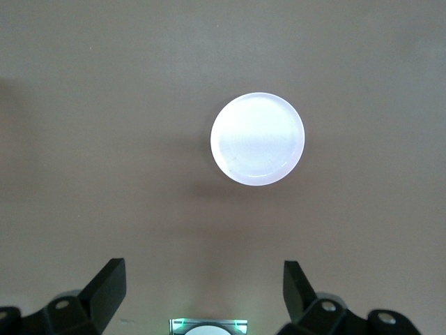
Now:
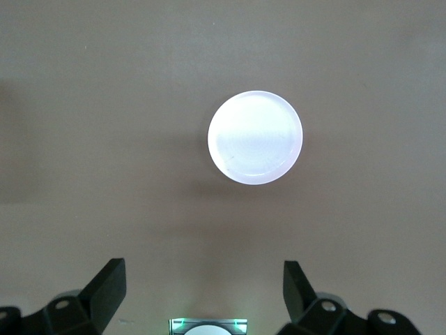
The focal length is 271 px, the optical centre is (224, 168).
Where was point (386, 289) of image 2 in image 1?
[385, 291]
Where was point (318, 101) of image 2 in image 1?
[320, 103]
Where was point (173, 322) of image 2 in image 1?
[174, 323]
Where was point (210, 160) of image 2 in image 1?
[212, 161]
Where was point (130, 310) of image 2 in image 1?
[131, 311]
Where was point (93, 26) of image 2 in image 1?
[98, 26]
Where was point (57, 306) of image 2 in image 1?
on the gripper
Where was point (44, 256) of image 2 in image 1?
[45, 256]
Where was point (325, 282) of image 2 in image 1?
[325, 283]
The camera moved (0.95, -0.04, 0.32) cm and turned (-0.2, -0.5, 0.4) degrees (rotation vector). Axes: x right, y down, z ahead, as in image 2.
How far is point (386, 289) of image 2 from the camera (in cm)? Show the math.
Match in image 1: (385, 291)
Lens distortion: small
With the camera's turn undone = (385, 291) rotated by (0.2, 0.5, -0.4) degrees = (389, 289)
Shift in x = 389 - 386 = 3 px, too small to triangulate
Estimated depth ~ 64.9 cm
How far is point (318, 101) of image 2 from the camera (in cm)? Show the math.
Match in image 1: (320, 103)
Lens distortion: small
With the camera's turn undone = (320, 103) rotated by (0.2, 0.5, -0.4) degrees = (322, 101)
Shift in x = 322 - 318 = 4 px, too small to triangulate
Estimated depth ~ 52.6 cm
